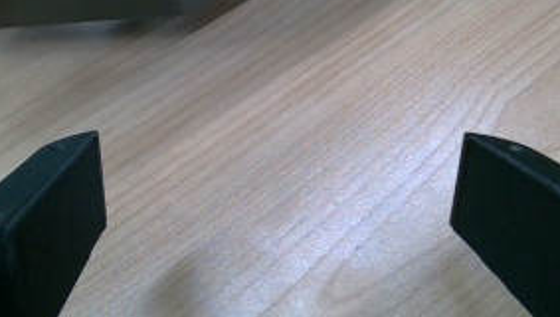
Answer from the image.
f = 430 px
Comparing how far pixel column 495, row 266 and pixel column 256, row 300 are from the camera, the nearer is pixel column 495, row 266.
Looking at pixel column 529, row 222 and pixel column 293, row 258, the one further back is pixel column 293, row 258.
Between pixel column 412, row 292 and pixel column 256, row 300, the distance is 0.051m.
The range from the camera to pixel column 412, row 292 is 0.146m.
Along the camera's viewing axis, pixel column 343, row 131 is 0.184m out.
